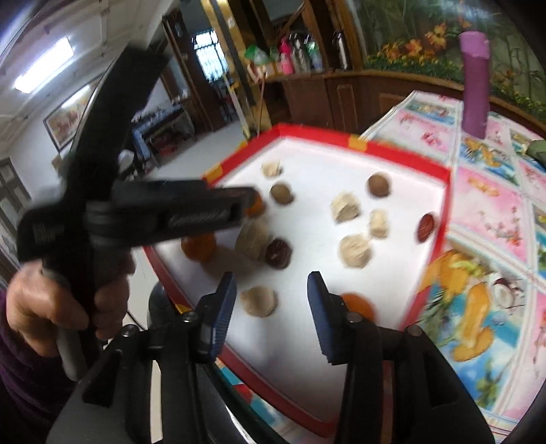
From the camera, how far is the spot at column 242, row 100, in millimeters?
The camera is 1911 mm from the spot at column 242, row 100.
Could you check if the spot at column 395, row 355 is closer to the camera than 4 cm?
No
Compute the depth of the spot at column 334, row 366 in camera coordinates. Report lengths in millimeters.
109 mm.
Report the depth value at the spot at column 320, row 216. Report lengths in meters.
I'd estimate 0.194 m.
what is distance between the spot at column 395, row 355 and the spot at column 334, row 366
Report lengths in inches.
Estimated: 2.4 in.
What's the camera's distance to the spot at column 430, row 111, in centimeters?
About 32.4 cm from the camera.
